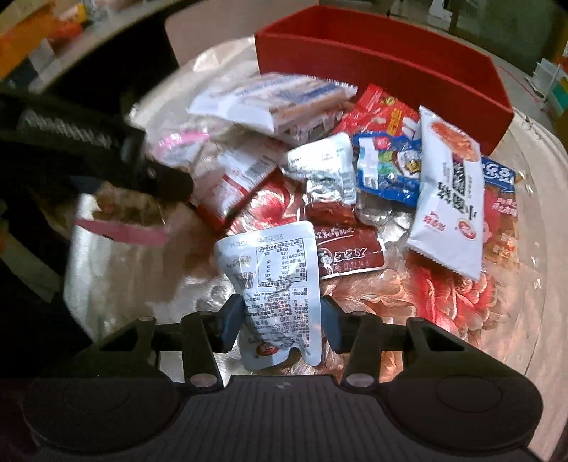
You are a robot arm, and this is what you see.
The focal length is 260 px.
Query: Can you tell how far the dark red packet near x=350, y=249 is from the camera, in cm? Format: JSON
Result: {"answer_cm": 18.7}
Query: Can you tell how far the spot at pixel x=286, y=327 is from the camera, in cm? Format: JSON
Result: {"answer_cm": 13.8}
Query: Can you tell how far the spot at pixel x=473, y=338 is from the camera, in cm? Format: JSON
Result: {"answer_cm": 15.8}
Query: Can you tell how far the spot at pixel x=419, y=214 is from the camera, in cm? Format: JSON
Result: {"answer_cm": 16.4}
